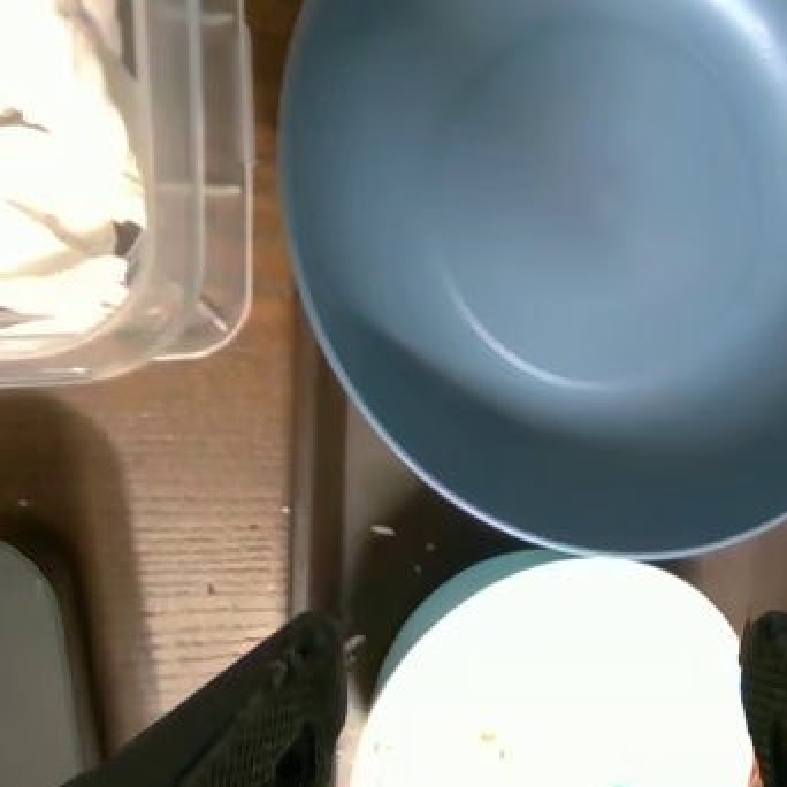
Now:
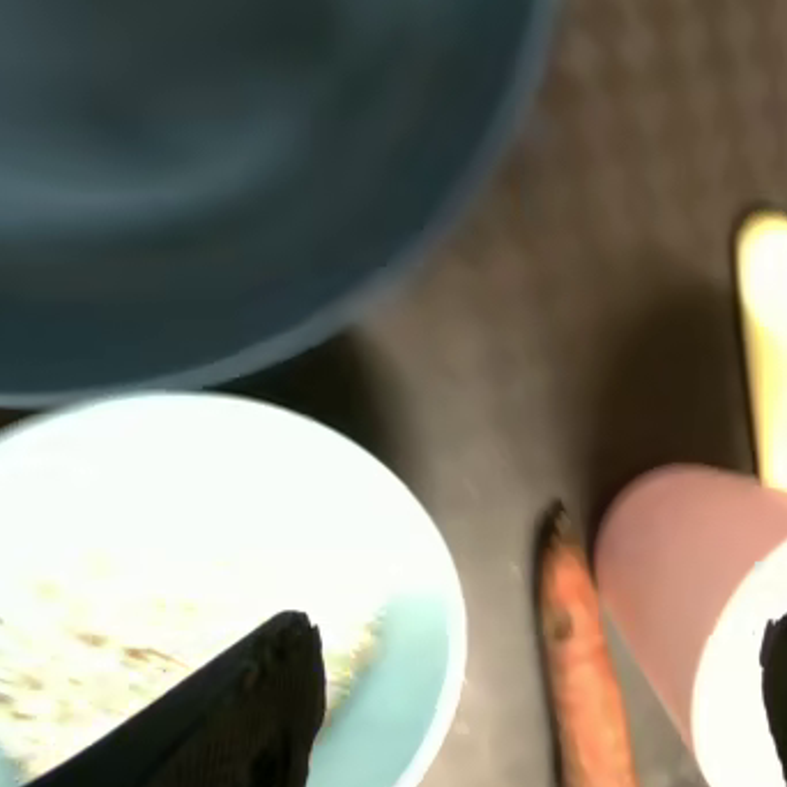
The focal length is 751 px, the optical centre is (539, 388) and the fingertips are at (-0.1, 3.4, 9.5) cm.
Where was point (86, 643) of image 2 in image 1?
[482, 739]
